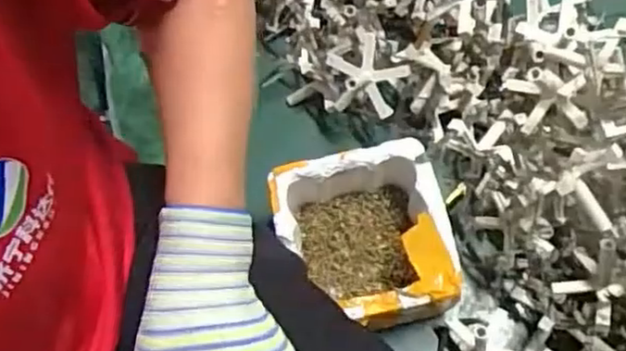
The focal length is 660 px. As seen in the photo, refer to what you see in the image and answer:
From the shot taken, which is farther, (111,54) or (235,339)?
(111,54)

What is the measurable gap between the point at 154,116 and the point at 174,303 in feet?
1.758

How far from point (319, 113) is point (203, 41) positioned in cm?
58.6

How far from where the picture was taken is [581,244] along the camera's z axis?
30.67 inches

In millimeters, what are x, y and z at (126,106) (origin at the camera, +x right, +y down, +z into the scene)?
(-233, -85, 829)

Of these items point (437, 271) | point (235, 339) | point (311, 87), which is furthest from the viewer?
point (311, 87)

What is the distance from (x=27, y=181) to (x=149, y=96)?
573 mm

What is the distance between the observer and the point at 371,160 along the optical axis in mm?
797

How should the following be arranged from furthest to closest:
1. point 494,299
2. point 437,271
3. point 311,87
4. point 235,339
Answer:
point 311,87, point 494,299, point 437,271, point 235,339

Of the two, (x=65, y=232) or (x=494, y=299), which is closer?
(x=65, y=232)

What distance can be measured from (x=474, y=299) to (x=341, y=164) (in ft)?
0.847

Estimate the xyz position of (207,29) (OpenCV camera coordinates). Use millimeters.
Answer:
(-62, -87, 394)

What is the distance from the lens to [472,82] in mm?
857

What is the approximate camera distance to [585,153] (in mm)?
703

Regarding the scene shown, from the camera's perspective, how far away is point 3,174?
0.897 ft

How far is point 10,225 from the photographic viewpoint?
0.284 metres

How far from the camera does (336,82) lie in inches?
36.10

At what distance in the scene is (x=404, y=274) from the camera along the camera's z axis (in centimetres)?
85.0

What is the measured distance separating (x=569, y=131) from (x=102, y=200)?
0.571 metres

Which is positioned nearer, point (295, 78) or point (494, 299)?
point (494, 299)

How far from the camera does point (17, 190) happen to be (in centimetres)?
28.0

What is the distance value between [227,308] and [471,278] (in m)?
0.579

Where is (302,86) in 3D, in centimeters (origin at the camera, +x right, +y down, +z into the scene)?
(-1.6, -13.1, 98.1)
